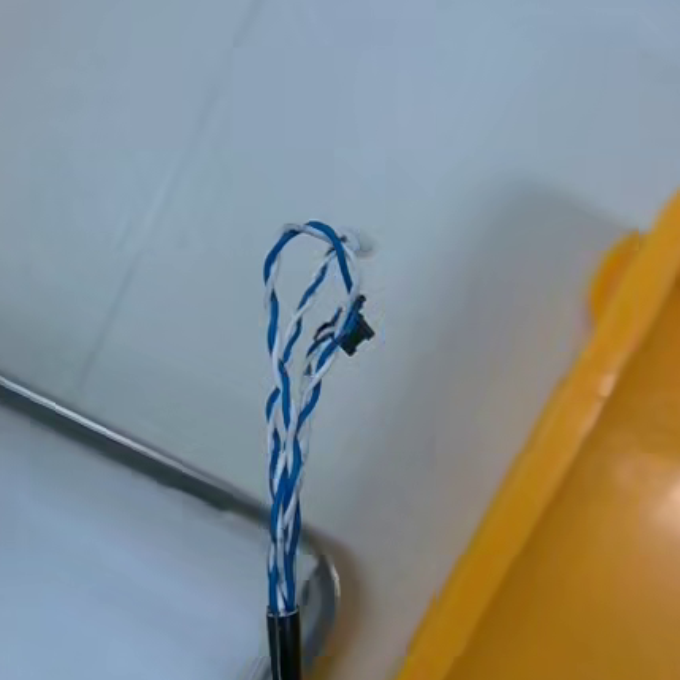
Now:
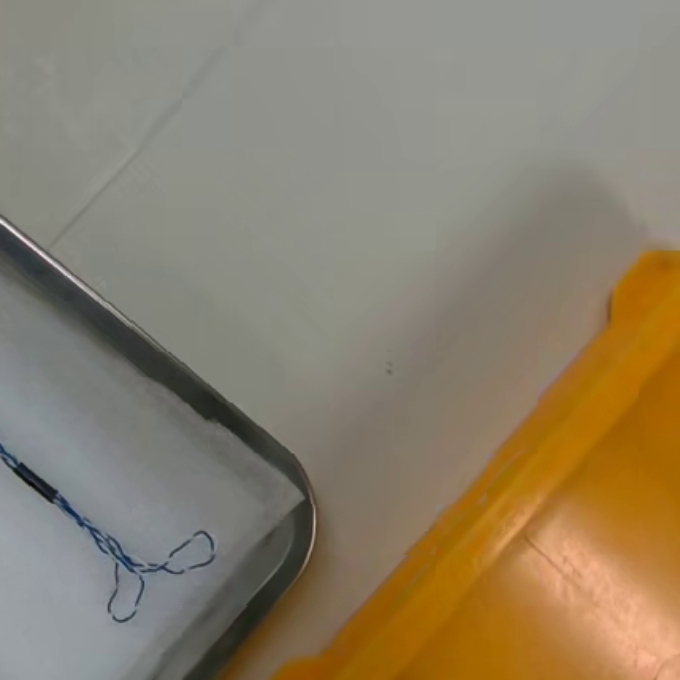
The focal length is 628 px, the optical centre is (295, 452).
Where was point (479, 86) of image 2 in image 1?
[407, 138]
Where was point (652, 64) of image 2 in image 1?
[578, 58]
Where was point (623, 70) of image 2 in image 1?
[549, 74]
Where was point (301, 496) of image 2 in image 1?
[316, 561]
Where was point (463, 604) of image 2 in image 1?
[508, 620]
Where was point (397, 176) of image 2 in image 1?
[349, 245]
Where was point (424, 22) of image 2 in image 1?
[340, 99]
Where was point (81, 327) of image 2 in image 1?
[111, 450]
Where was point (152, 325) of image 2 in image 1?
[168, 433]
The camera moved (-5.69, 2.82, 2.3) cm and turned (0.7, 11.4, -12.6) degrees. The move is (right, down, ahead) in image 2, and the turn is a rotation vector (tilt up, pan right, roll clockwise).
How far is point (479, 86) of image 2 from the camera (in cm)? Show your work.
In image 1: (407, 138)
Lens distortion: small
With the camera's turn undone = (407, 138) rotated by (-0.7, -11.4, 12.6) degrees = (344, 173)
Parallax in x = 344 − 479 = -135 px
Pixels from centre = 344 − 295 = 49 px
Depth = (focal length × move right − pixels from centre × move ahead) / parallax = (628 × (-5.69) − 49 × 2.3) / (-135) = (-3573.32 − 112.7) / (-135) = -3686.02 / (-135) = 27.3 cm
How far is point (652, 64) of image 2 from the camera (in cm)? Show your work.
In image 1: (578, 58)
Lens distortion: too large to triangulate
Estimated depth ≈ 28.2 cm
